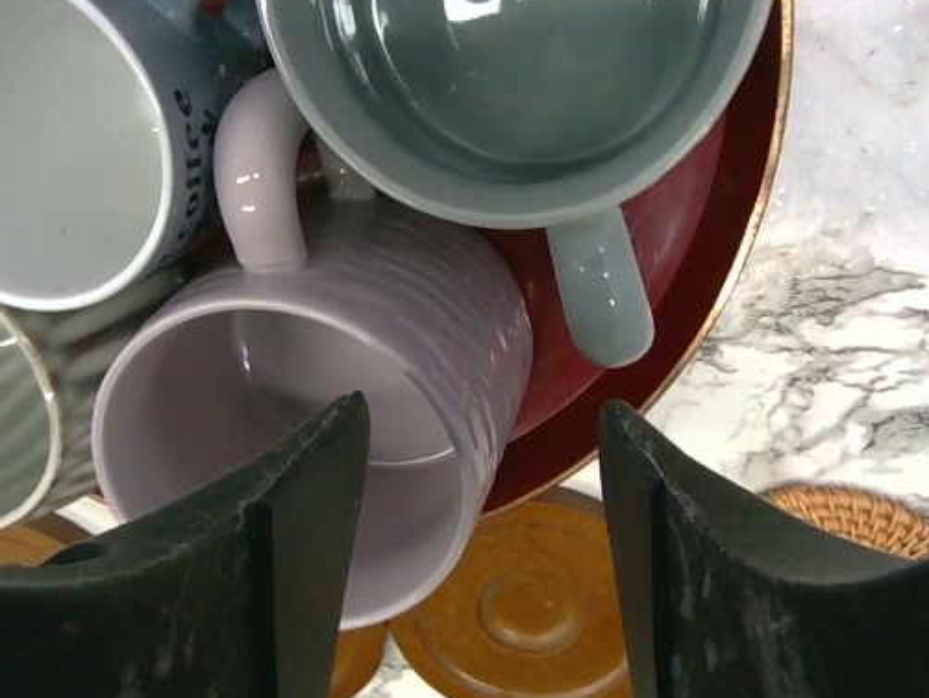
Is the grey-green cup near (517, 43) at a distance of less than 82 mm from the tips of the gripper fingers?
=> no
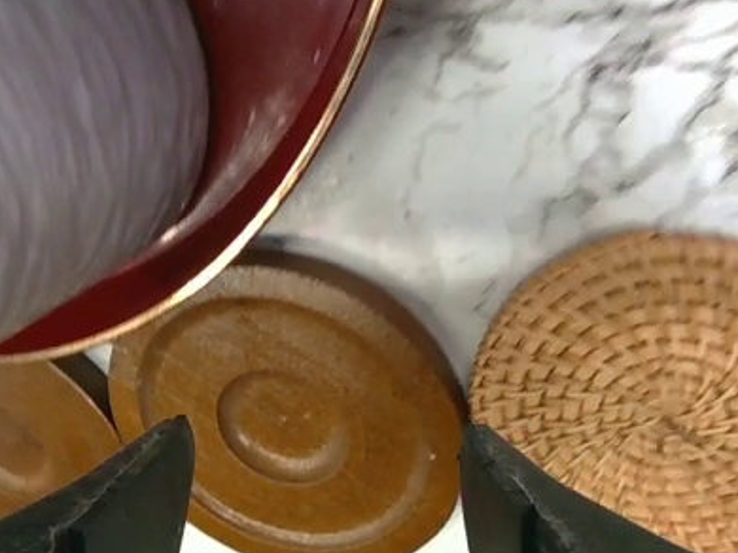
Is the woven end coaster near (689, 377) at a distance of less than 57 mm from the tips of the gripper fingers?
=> no
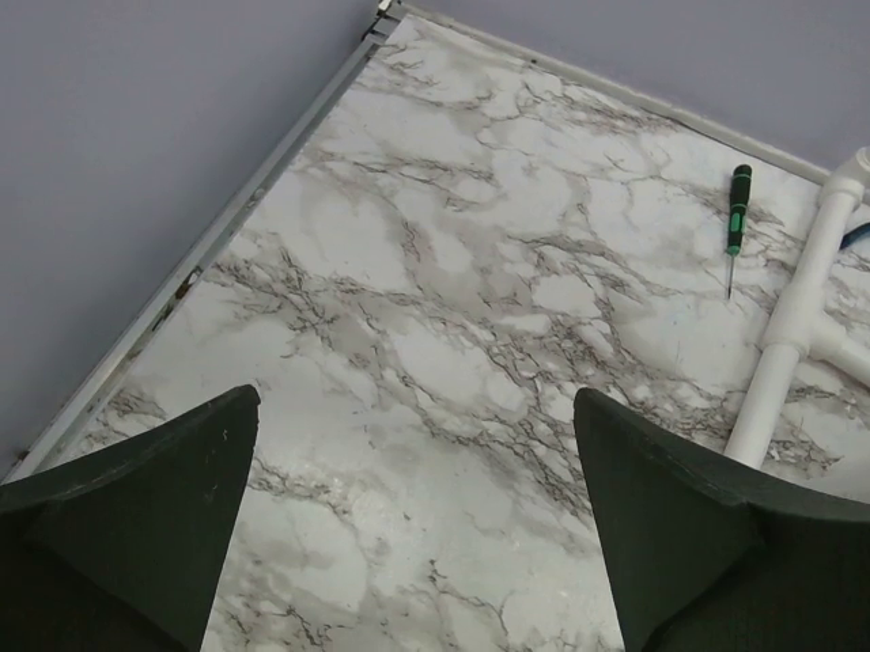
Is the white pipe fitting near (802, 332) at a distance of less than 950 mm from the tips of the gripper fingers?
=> yes
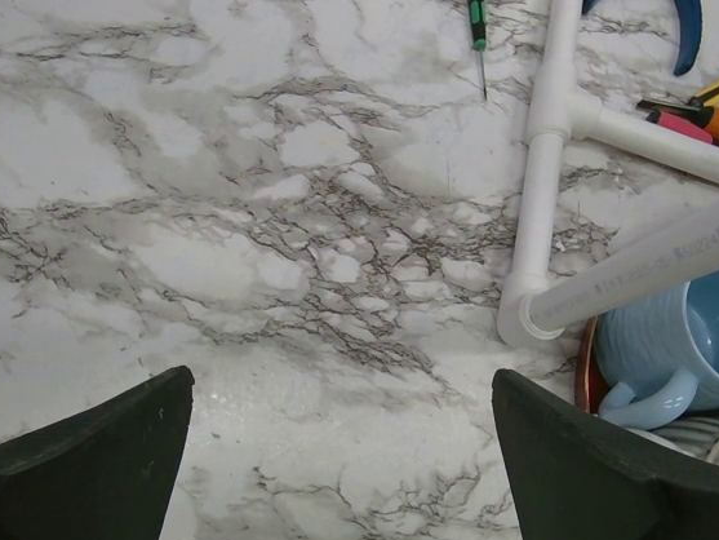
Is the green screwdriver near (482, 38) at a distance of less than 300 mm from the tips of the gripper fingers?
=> no
